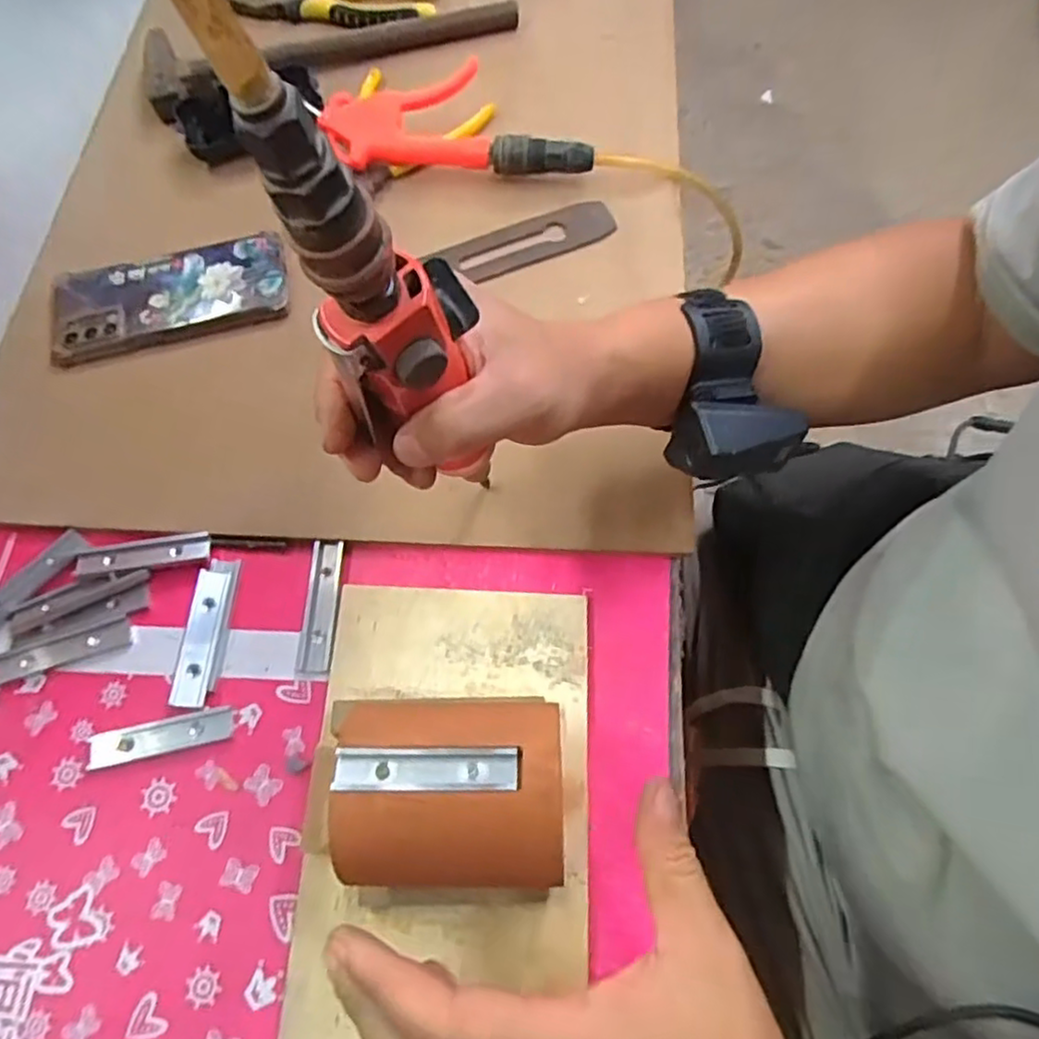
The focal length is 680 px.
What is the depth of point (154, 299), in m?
0.47
